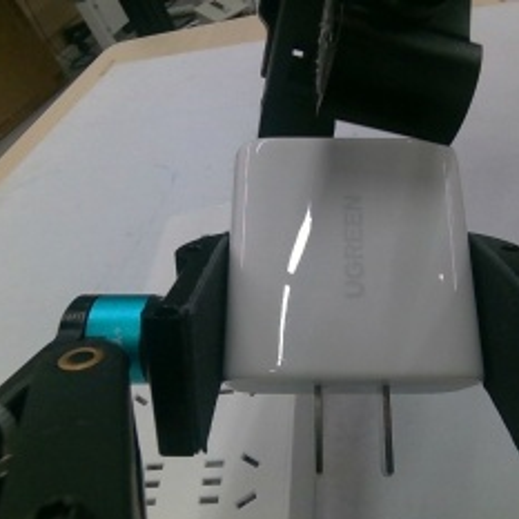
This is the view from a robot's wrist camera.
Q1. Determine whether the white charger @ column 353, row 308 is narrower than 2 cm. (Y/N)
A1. N

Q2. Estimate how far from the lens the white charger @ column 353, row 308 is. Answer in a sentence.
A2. In this image, the depth of the white charger @ column 353, row 308 is roughly 8.2 cm.

